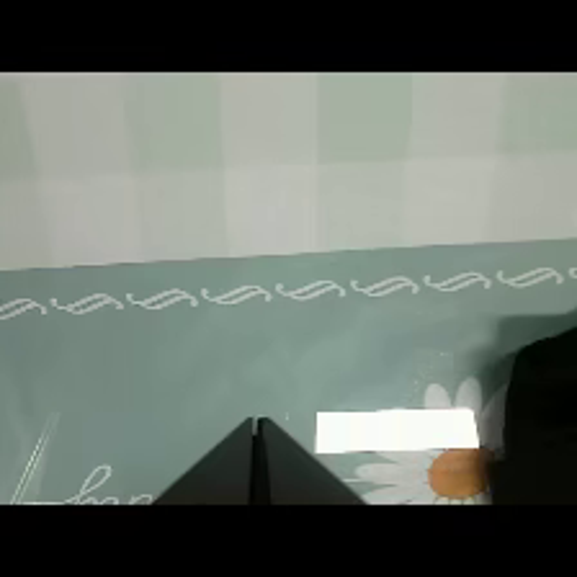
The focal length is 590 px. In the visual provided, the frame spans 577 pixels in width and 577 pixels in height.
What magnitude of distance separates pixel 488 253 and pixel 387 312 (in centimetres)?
5.8

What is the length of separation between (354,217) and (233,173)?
0.063 m

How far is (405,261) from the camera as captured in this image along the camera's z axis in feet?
0.983

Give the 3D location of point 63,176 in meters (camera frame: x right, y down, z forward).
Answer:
(-0.086, -0.066, 0.272)

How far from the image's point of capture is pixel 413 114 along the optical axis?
27.1 centimetres

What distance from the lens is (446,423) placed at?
340mm

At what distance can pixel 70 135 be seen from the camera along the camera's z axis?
26.4 cm

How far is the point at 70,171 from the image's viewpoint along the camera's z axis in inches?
10.66

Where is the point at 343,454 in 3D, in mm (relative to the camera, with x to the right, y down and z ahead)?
(55, 79, 346)

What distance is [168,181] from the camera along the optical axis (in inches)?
10.85

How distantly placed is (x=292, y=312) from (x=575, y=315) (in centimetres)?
15.2

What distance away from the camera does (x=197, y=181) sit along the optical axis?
10.89 inches

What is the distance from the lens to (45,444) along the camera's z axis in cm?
33.0

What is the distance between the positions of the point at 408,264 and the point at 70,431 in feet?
0.667

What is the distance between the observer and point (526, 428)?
31.3 cm

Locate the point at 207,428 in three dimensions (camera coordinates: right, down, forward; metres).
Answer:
(-0.024, 0.061, 0.333)

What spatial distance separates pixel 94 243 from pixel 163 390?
0.088 metres

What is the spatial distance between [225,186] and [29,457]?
188 millimetres
